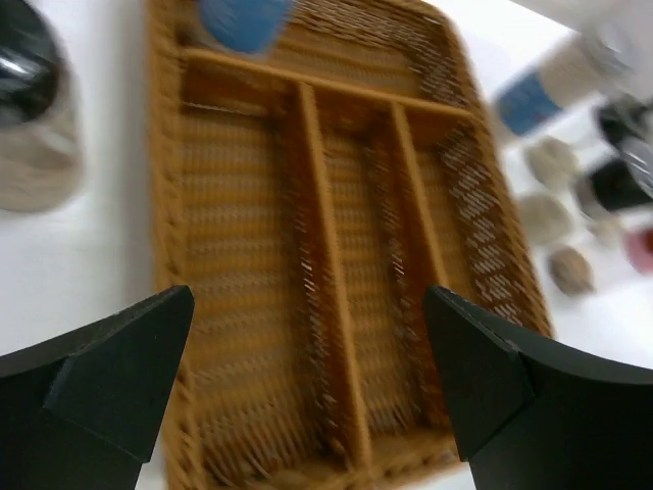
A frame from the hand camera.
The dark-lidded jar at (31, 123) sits 169 millimeters from the camera.
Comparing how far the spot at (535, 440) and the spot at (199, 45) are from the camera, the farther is the spot at (199, 45).
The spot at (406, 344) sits 311 millimeters from the camera.
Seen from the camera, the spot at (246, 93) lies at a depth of 285 millimeters.
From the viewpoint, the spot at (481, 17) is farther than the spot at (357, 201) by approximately 222 millimeters.
